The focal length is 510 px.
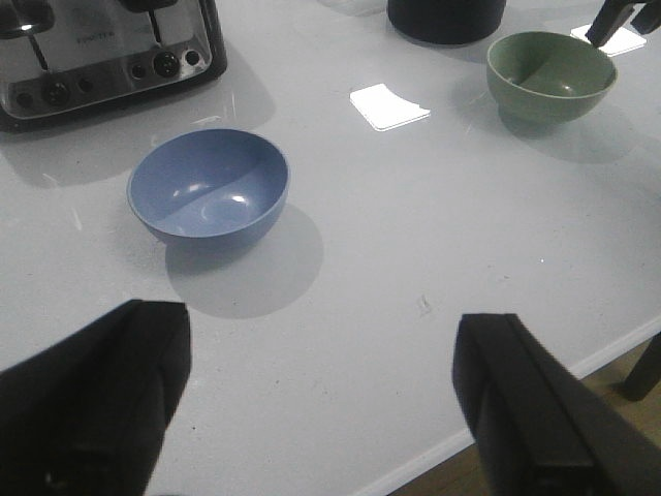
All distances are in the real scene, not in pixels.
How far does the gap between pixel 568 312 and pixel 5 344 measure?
438 mm

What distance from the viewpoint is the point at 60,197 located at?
19.40 inches

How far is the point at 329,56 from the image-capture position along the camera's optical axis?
670 mm

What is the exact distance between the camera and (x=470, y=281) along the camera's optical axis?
42.6cm

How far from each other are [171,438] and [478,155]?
1.285ft

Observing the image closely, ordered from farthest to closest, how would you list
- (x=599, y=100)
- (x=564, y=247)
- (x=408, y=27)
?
(x=408, y=27) > (x=599, y=100) > (x=564, y=247)

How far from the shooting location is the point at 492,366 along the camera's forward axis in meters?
0.091

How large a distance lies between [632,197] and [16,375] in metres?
0.538

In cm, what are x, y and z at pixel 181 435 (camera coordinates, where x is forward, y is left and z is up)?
(34.3, 10.1, -14.1)

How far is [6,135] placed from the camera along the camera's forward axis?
55.6 centimetres

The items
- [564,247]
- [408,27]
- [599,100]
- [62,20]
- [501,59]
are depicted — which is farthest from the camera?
[408,27]

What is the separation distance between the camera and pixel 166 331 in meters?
0.098

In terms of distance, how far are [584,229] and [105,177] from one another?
18.21 inches

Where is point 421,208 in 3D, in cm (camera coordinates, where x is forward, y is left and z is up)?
(48.3, -8.6, 1.6)

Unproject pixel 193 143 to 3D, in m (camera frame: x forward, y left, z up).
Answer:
(0.472, 0.128, 0.076)

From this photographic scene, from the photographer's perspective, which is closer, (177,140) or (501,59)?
(177,140)

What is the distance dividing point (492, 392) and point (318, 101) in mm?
545

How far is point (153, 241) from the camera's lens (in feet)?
1.501

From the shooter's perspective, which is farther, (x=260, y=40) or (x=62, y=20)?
(x=260, y=40)

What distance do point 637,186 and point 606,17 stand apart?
0.567 feet

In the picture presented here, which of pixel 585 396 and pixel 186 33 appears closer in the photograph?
pixel 585 396

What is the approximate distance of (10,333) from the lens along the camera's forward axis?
39.5 cm

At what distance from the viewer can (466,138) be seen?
555mm
